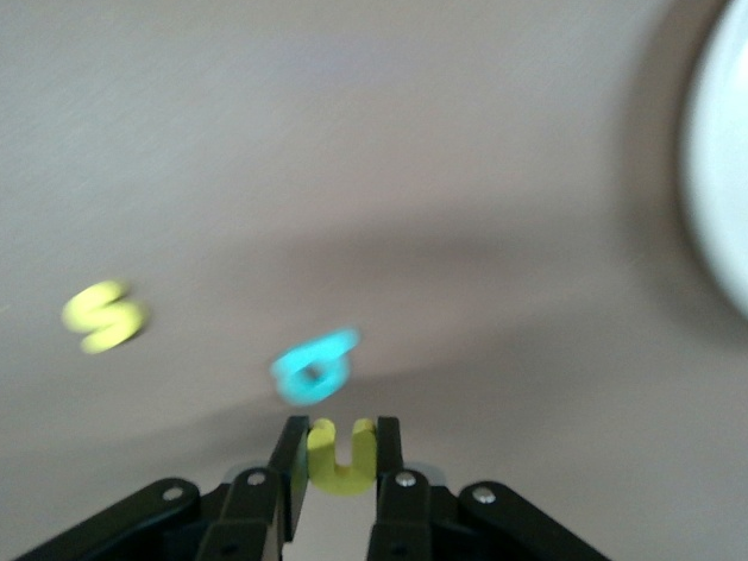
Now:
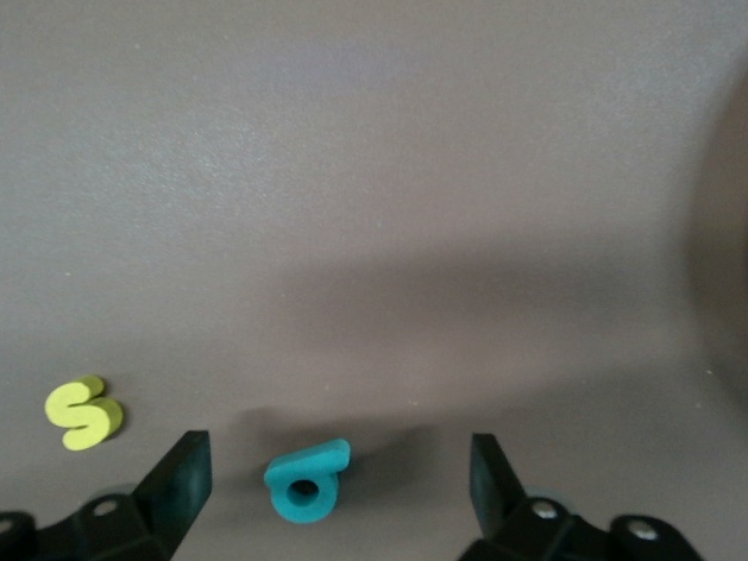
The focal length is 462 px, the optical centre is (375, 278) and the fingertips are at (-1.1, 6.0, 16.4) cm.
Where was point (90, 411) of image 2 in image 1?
[114, 313]
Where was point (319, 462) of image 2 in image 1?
[328, 346]
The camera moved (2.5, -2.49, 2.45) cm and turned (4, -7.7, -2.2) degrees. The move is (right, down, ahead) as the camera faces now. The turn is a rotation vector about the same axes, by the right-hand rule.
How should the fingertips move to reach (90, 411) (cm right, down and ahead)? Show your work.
Same point in image 1: (114, 313)
Lens distortion: small
Without the rotation = (114, 313) rotated by (-4, 7.7, 2.2) degrees = (187, 334)
Disparity in x = 187 − 90 = 97 px
Pixels from centre = 187 − 375 = -188 px
Depth = (focal length × move right − pixels from centre × move ahead) ÷ disparity = (462 × 2.5 − (-188) × 2.45) ÷ 97 = (1155 − (-460.6)) ÷ 97 = 1615.6 ÷ 97 = 16.7 cm
Right of the camera = (x − centre x) × depth ÷ focal length = (90 − 375) × 16.7 ÷ 462 = -10.3 cm
Down from the camera = (y − centre y) × depth ÷ focal length = (411 − 278) × 16.7 ÷ 462 = 4.8 cm
Offset = (right, down, depth) − fingertips = (-10.3, 4.8, 16.7) − (-1.1, 6.0, 16.4) = (-9.2, -1.2, 0.3) cm
Is that point where the fingertips would close? no
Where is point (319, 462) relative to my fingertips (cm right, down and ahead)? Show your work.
Same point in image 1: (328, 346)
Lens distortion: small
Without the rotation = (328, 346) rotated by (-4, 7.7, 2.2) degrees = (387, 378)
Disparity in y = 378 − 462 = -84 px
Pixels from centre = 378 − 278 = 100 px
Depth = (focal length × move down − pixels from centre × move ahead) ÷ disparity = (462 × (-2.49) − 100 × 2.45) ÷ (-84) = (-1150.38 − 245) ÷ (-84) = -1395.38 ÷ (-84) = 16.6 cm
Right of the camera = (x − centre x) × depth ÷ focal length = (319 − 375) × 16.6 ÷ 462 = -2.0 cm
Down from the camera = (y − centre y) × depth ÷ focal length = (462 − 278) × 16.6 ÷ 462 = 6.6 cm
Offset = (right, down, depth) − fingertips = (-2.0, 6.6, 16.6) − (-1.1, 6.0, 16.4) = (-0.9, 0.6, 0.2) cm
Is that point where the fingertips would close? yes
